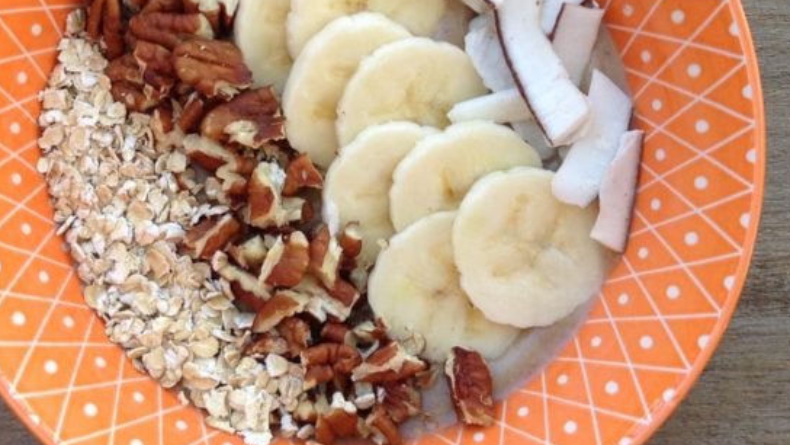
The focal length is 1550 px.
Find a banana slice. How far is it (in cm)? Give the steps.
Pixel: (524, 250)
Edges: (478, 181), (571, 311)
Span in pixels = √((571 - 478)² + (311 - 181)²) = 160 px
True span ≈ 3.0 cm
Depth = focal length × true span / span in pixels = 1550 × 3.0 / 160 = 29.1 cm
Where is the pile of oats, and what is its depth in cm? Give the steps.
Pixel: (144, 256)
Edges: (61, 42), (257, 444)
Span in pixels = √((257 - 61)² + (444 - 42)²) = 447 px
True span ≈ 8.5 cm
Depth = focal length × true span / span in pixels = 1550 × 8.5 / 447 = 29.5 cm
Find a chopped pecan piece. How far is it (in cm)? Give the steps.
Pixel: (247, 119)
Edges: (199, 125), (282, 115)
Span in pixels = √((282 - 199)² + (125 - 115)²) = 84 px
True span ≈ 1.6 cm
Depth = focal length × true span / span in pixels = 1550 × 1.6 / 84 = 29.5 cm
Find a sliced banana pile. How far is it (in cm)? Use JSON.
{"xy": [432, 89], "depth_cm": 29.8}
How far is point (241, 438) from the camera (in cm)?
29.4
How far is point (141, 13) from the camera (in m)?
0.298
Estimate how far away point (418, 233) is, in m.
0.293
